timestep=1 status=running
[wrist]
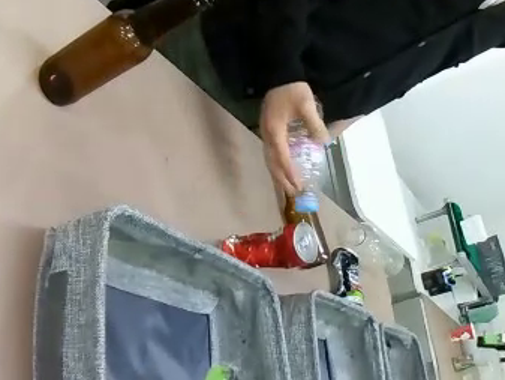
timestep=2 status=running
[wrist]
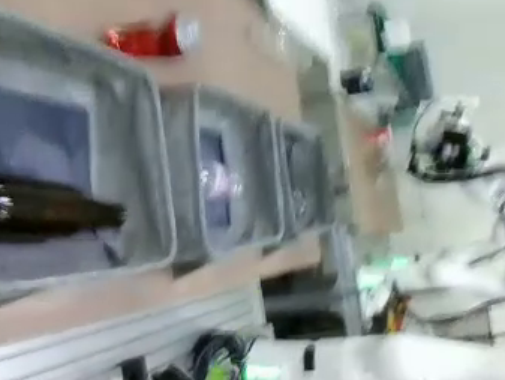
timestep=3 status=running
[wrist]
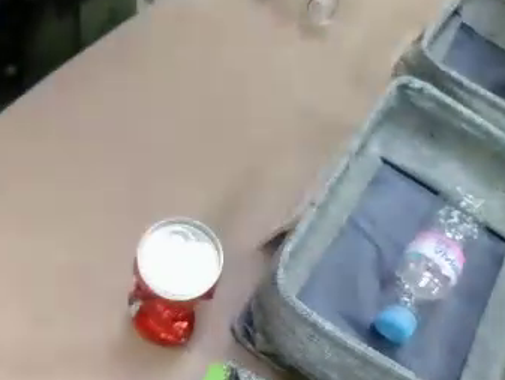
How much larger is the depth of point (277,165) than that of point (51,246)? around 9.1 centimeters
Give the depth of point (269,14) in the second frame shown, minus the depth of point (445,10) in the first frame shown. 59.2 centimeters
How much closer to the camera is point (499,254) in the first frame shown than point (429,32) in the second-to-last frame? 155.8 centimeters
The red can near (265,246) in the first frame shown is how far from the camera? around 66.4 centimeters
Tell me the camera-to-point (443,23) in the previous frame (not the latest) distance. around 398.5 centimeters
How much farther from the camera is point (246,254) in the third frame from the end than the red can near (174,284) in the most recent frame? 36.2 centimeters
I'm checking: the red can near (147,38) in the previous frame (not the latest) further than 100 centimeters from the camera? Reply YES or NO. NO
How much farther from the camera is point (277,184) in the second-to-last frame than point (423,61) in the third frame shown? 33.7 centimeters
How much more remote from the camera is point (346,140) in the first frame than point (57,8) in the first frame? around 98.5 centimeters
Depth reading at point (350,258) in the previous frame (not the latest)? around 208.9 centimeters
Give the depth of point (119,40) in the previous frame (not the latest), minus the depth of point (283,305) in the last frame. 30.5 centimeters
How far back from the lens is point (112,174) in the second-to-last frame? around 60.9 centimeters
